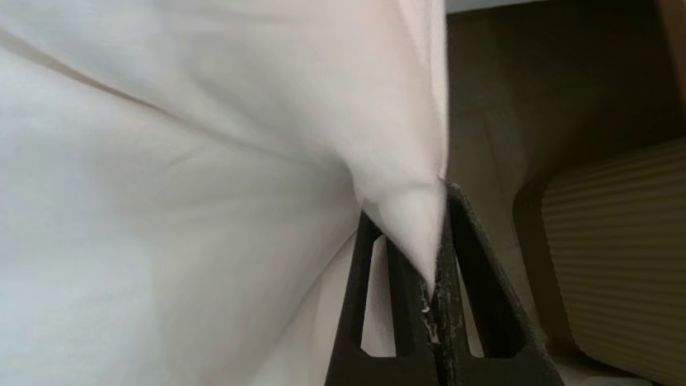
Say the depth of the surface at column 561, row 110. No need to be exact.
Answer: approx. 78 cm
What's the distance to the surface at column 557, row 84 from the camera position? No need to be exact.
Answer: approx. 78 cm
What is the direct line distance between the surface at column 558, row 112 and the surface at column 487, row 181? No need to be exact.
Answer: approx. 15 cm
I want to know how far the surface at column 487, row 181 is from the camera. No need to be exact.
Answer: approx. 77 cm
From this vantage point, how far off is the surface at column 549, row 50? No need to be exact.
Answer: approx. 78 cm
I want to know how far the surface at column 561, row 110 is from the surface at column 557, row 84. No need to be exact.
Answer: approx. 4 cm
